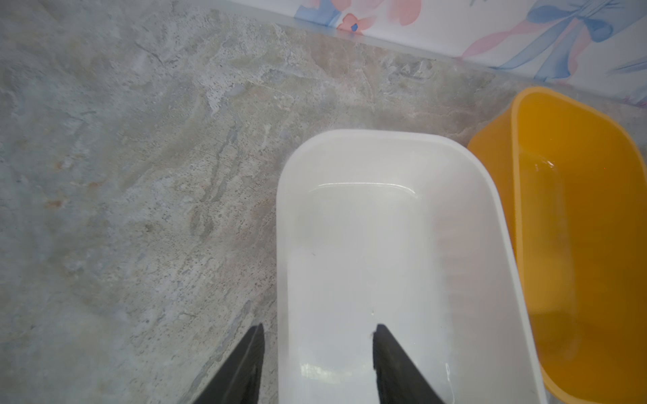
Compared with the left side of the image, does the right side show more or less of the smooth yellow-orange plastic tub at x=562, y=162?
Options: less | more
more
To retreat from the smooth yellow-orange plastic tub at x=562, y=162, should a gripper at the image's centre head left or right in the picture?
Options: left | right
left
